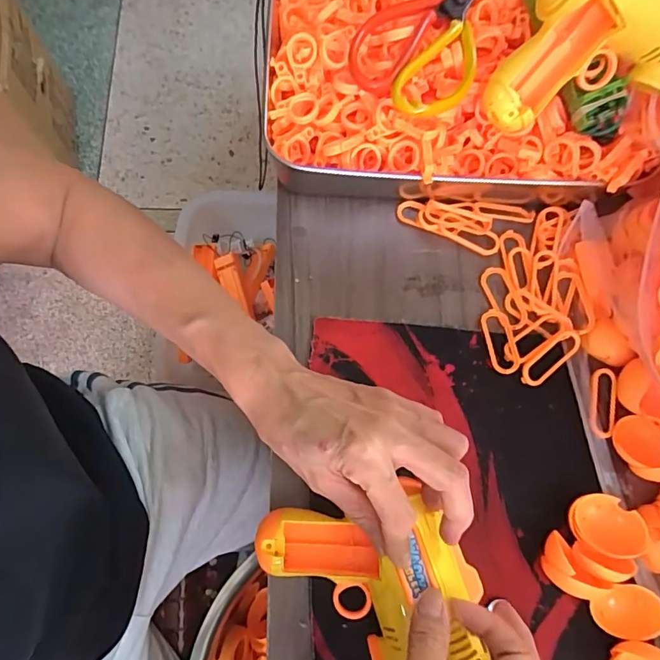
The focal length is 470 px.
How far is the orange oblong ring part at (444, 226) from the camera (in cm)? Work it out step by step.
Opposite edges: (397, 206), (498, 249)
Actual size ≈ 9.3 cm
Size in pixels = √((498 - 397)² + (249 - 206)²) = 110 px
Distance = focal length × actual size / size in pixels = 470 × 9.3 / 110 = 39.7 cm
